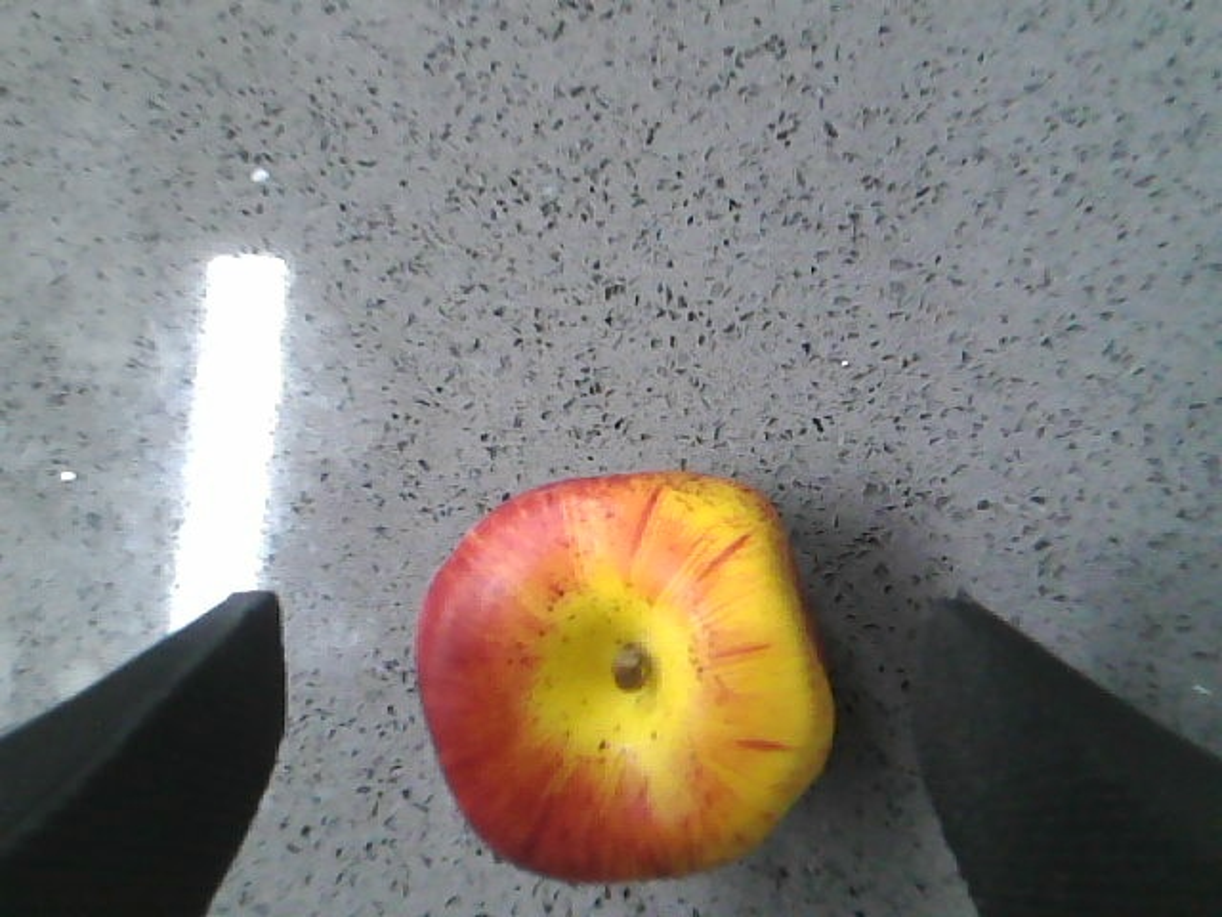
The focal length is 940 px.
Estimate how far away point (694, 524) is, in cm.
13.7
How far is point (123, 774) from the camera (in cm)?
7.8
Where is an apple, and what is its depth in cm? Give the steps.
Position in the image: (625, 692)
Endpoints: (567, 479), (674, 874)
Size in the image = √((674 − 567)² + (874 − 479)²) = 409 px
Physical size ≈ 5.8 cm
Depth = focal length × physical size ÷ size in the image = 940 × 5.8 ÷ 409 = 13.3 cm
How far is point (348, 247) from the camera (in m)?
0.22
